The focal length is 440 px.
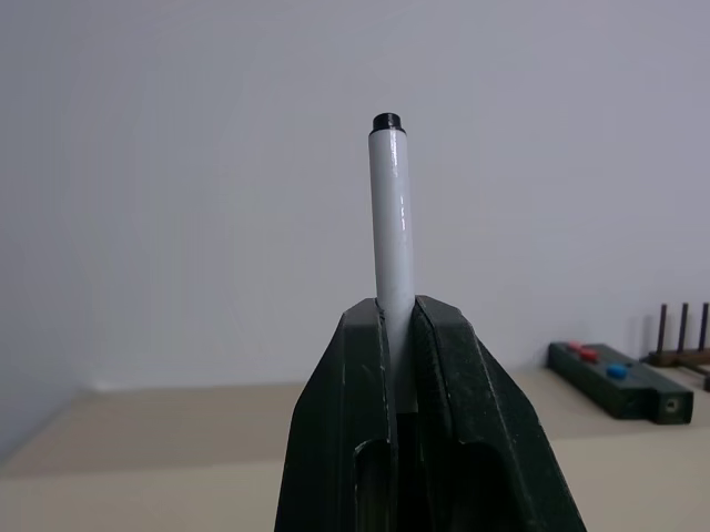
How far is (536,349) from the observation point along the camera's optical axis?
68.3 cm

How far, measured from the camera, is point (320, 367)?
7.5 cm

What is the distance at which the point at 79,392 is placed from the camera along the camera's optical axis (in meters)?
0.563

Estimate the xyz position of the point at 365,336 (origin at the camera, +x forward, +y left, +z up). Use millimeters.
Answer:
(75, -1, -12)

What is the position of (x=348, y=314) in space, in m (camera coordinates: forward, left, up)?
(0.090, 0.002, -0.010)

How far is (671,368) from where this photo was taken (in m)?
0.680

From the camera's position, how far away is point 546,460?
0.058 m

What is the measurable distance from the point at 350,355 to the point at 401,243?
30mm

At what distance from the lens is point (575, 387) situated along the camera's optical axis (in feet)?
1.972

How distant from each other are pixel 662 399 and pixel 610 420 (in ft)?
0.201

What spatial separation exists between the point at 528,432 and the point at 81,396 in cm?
64.4

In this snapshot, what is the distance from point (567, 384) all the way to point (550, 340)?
8.6 cm

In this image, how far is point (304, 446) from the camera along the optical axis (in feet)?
0.198

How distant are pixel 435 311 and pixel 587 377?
58.1cm

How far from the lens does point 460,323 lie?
78 mm

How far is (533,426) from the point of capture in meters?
0.062

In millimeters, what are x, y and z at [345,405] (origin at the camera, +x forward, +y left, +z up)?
(62, 2, -20)
